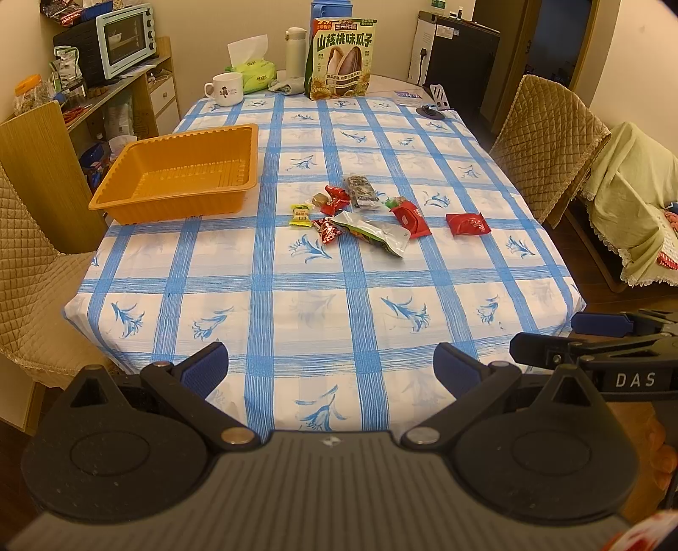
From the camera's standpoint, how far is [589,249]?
1.652 m

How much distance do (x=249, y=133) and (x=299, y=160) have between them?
4.38 inches

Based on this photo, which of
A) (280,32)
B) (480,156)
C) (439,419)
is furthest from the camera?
(280,32)

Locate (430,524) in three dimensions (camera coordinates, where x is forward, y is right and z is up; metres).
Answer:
(0.036, 0.016, -0.041)

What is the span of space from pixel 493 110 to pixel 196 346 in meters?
3.329

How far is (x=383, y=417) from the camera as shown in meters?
0.296

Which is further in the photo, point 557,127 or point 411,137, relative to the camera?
point 557,127

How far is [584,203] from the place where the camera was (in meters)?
1.623

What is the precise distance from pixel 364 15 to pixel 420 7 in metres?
0.280

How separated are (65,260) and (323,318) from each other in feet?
3.225

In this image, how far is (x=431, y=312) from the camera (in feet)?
1.255

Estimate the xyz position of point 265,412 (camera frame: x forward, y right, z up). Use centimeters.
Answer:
(29.0, -6.5, -14.5)

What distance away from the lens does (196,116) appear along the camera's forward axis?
0.722 m

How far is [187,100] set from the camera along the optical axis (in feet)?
4.662

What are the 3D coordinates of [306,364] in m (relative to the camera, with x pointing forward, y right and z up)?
(0.328, -0.027, -0.104)

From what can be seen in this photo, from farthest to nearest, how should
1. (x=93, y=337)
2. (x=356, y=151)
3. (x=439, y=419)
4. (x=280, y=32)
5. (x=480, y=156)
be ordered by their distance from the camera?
(x=280, y=32), (x=480, y=156), (x=356, y=151), (x=93, y=337), (x=439, y=419)

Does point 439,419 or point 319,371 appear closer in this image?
point 439,419

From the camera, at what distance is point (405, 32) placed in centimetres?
119.7

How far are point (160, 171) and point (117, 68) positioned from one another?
0.898 m

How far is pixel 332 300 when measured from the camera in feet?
1.259

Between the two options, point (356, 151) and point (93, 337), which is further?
point (356, 151)

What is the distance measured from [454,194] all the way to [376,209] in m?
0.175

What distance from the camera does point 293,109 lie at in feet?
2.470
